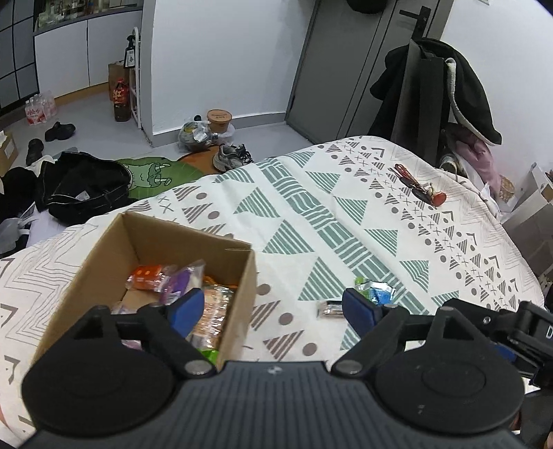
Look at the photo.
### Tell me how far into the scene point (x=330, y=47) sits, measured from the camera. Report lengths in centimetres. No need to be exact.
116 centimetres

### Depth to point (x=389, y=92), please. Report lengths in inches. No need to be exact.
30 inches

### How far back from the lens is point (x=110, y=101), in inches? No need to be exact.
59 inches

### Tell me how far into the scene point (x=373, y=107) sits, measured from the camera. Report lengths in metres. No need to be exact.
1.14 metres

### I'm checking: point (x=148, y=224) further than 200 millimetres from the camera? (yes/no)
yes

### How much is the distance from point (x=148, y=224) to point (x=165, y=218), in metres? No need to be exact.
0.11 metres

